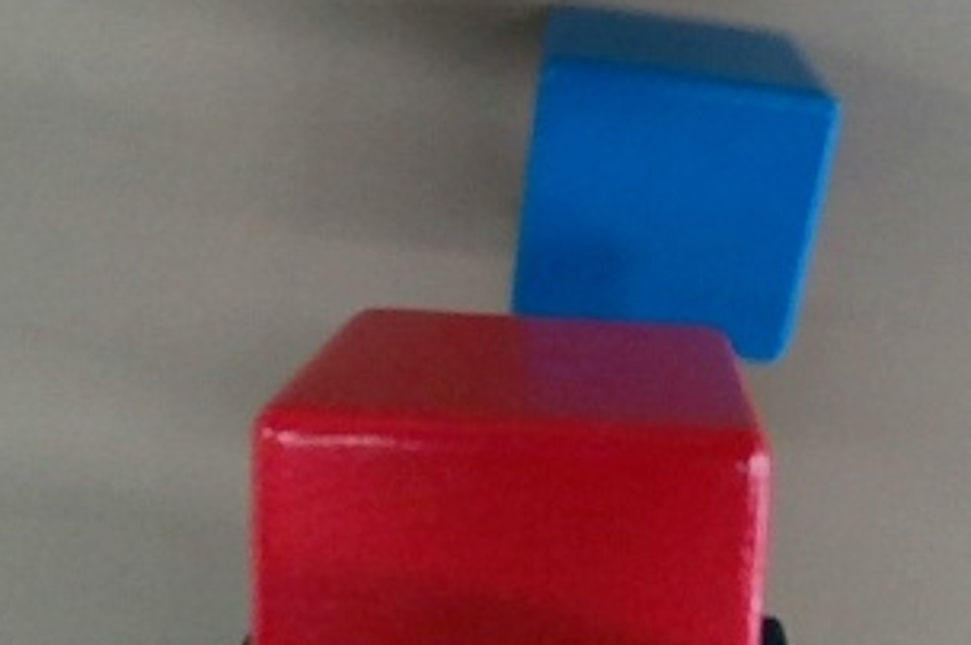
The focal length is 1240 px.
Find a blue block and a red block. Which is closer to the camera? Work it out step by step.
Blue block: at (681, 138), depth ≈ 20.0 cm
Red block: at (512, 512), depth ≈ 12.1 cm
Depths: 12.1 < 20.0
Closer: red block
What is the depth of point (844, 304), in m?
0.266
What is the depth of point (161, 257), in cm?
25.9
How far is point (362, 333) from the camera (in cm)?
15.4
